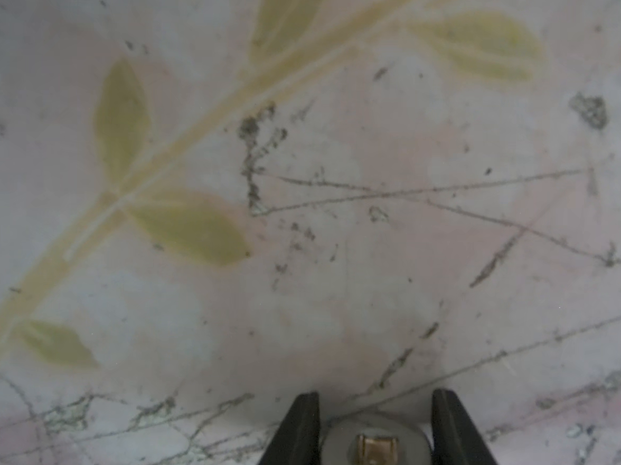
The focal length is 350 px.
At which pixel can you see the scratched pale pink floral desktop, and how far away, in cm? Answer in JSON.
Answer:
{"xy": [367, 178], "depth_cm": 8.3}

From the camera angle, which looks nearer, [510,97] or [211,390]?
[510,97]

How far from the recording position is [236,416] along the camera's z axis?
0.349 feet

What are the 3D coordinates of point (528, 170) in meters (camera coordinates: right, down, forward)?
(0.051, -0.014, 0.075)

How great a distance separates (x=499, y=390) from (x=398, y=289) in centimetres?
3.9

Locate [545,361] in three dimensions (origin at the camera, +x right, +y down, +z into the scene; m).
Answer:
(0.062, 0.032, 0.086)

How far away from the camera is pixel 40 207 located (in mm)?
99

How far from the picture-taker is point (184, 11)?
0.265 feet

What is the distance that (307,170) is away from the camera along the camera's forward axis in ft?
0.28

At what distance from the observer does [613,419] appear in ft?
0.28

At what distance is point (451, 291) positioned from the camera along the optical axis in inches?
3.38

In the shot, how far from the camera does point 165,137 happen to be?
89 millimetres

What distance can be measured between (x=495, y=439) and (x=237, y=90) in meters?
0.11

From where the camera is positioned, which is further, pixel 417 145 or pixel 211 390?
pixel 211 390

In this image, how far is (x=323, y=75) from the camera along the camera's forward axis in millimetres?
79

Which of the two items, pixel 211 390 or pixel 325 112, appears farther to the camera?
pixel 211 390

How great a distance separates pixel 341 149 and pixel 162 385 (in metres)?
0.08

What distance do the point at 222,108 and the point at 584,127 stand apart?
0.272 ft
